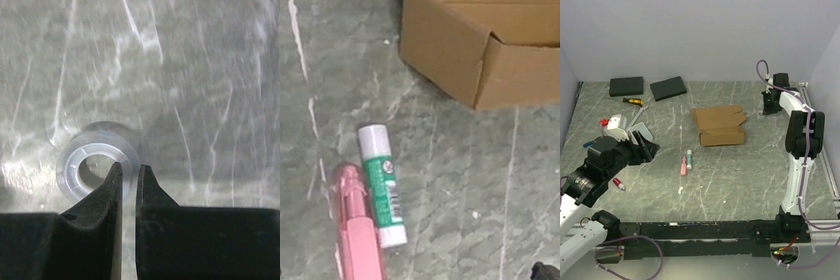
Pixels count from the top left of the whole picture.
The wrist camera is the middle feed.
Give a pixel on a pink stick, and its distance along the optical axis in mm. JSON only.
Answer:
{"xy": [354, 231], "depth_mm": 378}

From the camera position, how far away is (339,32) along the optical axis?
43.4 cm

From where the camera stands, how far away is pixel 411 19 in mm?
425

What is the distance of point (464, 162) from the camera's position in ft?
1.494

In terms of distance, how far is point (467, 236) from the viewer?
1.430 feet

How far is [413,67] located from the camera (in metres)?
0.457

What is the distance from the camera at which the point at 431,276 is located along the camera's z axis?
41.1cm

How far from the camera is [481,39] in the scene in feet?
1.196

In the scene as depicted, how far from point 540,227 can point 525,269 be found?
0.040 meters

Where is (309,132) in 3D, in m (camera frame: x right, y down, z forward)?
(-0.073, -0.004, 0.398)

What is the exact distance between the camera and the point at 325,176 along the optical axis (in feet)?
1.291

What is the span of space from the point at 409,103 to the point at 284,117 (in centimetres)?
9.8

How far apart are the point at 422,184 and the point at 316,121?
88 mm

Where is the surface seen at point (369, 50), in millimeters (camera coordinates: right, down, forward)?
(-36, -64, 442)

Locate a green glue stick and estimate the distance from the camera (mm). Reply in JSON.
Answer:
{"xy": [382, 184], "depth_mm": 393}

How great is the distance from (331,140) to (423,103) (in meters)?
0.084
